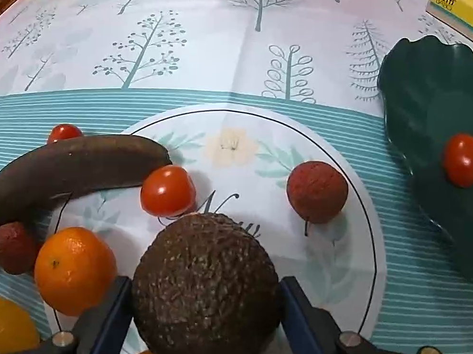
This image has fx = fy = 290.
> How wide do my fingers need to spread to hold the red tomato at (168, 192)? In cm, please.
2.8 centimeters
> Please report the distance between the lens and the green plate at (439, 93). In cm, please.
16.9 centimeters
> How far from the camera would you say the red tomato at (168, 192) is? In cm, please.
14.5 centimeters
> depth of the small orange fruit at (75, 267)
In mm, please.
122 millimeters
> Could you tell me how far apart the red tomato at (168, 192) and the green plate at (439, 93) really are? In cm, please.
22.8 centimeters
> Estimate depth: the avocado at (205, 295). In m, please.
0.091 meters
